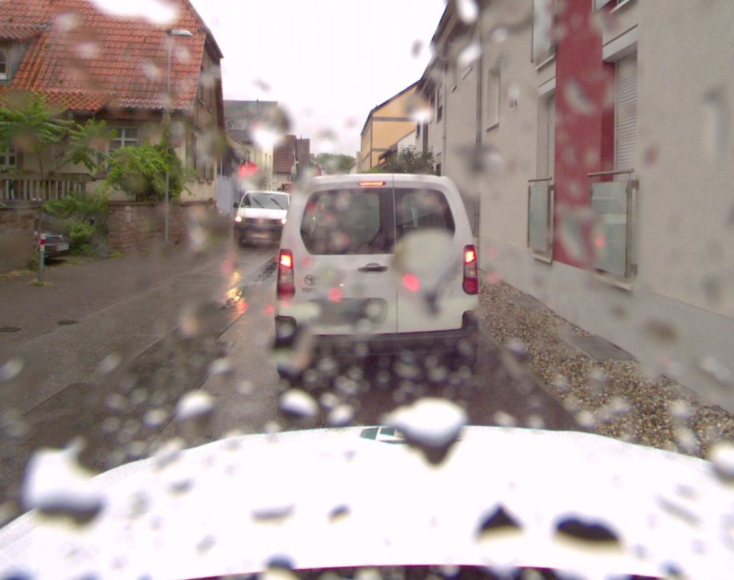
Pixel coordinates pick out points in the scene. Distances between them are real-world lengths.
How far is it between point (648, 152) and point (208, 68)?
21576 millimetres

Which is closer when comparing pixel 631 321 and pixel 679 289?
pixel 679 289

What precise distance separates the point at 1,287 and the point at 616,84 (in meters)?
9.90

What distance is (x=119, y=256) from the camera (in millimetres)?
15830

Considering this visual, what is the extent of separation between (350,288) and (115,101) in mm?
16487

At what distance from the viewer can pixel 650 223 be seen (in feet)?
18.0

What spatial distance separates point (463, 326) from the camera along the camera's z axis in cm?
517

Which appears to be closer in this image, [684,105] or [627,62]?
[684,105]

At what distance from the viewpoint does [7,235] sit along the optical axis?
11.8 meters

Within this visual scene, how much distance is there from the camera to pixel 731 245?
4.27m

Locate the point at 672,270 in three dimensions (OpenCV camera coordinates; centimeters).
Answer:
(265, -17, 515)

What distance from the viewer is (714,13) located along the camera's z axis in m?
4.27

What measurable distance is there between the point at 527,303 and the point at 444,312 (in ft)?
13.3

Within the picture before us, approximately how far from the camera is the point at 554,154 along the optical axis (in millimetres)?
8148

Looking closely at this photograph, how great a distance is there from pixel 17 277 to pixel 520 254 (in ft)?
29.5

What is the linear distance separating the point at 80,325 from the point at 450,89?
13842 millimetres

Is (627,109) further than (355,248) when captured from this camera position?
Yes

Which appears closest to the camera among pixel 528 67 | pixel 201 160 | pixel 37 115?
pixel 528 67

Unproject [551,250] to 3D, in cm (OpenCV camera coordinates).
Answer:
(265, -57, 853)

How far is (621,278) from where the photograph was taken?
6217mm

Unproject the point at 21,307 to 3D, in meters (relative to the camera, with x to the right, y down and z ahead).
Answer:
(-4.68, 0.18, 8.75)

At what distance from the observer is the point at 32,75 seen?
1901 cm

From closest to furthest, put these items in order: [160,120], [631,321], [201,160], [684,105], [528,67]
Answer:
[684,105] → [631,321] → [528,67] → [160,120] → [201,160]
